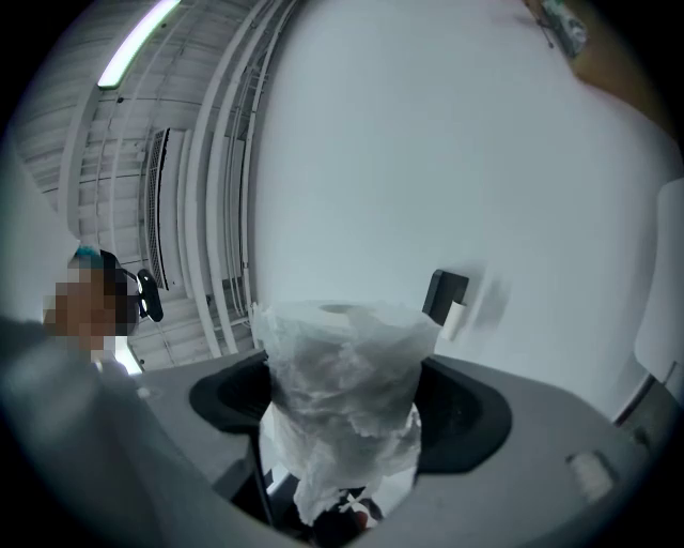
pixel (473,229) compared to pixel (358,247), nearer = pixel (473,229)
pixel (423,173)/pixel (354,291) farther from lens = pixel (354,291)
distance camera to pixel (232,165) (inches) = 45.1
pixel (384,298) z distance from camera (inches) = 24.8
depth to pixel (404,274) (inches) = 22.2
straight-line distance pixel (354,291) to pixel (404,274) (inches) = 9.8
